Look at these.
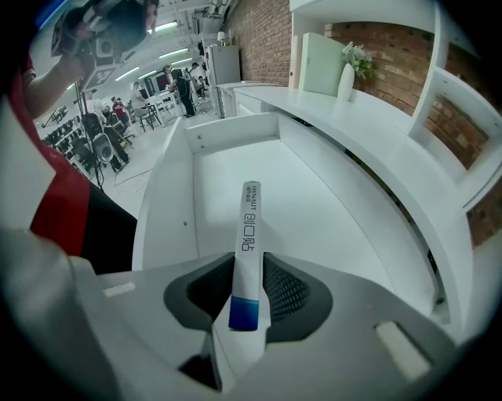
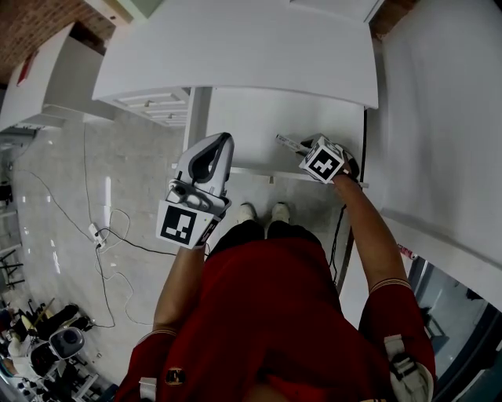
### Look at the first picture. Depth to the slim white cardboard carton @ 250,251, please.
Approx. 4 inches.

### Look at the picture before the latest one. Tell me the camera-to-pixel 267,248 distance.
Approx. 7 inches.

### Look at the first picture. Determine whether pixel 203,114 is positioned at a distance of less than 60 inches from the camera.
No.

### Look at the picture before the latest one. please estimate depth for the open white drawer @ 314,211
Approx. 8 inches.

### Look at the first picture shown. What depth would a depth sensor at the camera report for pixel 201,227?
Approx. 8 inches.

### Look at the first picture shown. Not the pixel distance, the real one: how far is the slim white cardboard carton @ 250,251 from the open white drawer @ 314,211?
Approx. 7 inches.

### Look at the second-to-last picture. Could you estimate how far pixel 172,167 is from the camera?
Approx. 6 inches.

